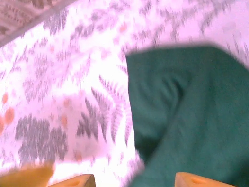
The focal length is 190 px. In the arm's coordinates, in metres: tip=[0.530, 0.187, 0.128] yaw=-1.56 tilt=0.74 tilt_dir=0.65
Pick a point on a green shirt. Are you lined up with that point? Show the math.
Green shirt: at (207, 125)
Where the gripper would land if it went straight down: (184, 157)
Error right in the image: about 0.024 m
Error up in the image: about 0.032 m
Image right, in the arm's axes = (cos(yaw), sin(yaw)) = (cos(-1.56), sin(-1.56)) = (0.011, -1.000)
Image up, in the arm's axes = (-sin(yaw), cos(yaw)) = (1.000, 0.011)
Move = error right * image right + error up * image up = 0.024 * (0.011, -1.000) + 0.032 * (1.000, 0.011) = (0.032, -0.024) m
Target = tip + move = (0.530, 0.187) + (0.032, -0.024) = (0.562, 0.163) m
Distance to move = sqrt(0.032^2 + (-0.024)^2) = 0.040 m
Lined up (within 0.02 m)? 0.040 >= 0.02, so no
